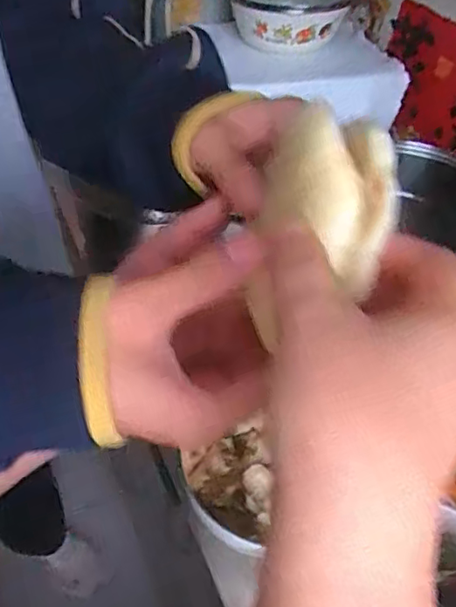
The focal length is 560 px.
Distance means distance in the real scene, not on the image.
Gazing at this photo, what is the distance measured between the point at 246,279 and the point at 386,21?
0.982 metres

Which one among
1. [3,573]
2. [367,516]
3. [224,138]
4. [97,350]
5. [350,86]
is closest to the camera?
[367,516]

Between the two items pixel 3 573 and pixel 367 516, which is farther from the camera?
pixel 3 573

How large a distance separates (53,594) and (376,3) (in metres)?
1.315

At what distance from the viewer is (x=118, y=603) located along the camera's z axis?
1.180 metres

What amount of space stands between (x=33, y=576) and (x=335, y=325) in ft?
4.009

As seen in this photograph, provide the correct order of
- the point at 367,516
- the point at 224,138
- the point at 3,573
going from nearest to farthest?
the point at 367,516 < the point at 224,138 < the point at 3,573

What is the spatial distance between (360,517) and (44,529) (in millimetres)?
1220

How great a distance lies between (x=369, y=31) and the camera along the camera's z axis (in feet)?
3.472

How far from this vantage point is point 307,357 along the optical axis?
0.154 metres

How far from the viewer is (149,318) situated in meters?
0.231

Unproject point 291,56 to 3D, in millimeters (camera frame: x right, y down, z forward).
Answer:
(100, -392, 886)

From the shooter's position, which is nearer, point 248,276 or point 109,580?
point 248,276

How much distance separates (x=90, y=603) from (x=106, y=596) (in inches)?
1.30

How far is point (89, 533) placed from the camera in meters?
1.219

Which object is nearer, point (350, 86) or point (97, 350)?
point (97, 350)

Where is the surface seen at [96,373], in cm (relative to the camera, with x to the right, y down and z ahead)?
(-5.2, 2.8, 22.3)

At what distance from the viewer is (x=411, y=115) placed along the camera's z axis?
1.016m

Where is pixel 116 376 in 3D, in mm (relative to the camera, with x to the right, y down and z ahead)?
(-45, 29, 226)

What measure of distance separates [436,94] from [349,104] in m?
0.182

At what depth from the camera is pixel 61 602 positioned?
1158 mm

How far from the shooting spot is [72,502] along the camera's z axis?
4.037ft

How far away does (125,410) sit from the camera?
22.8cm
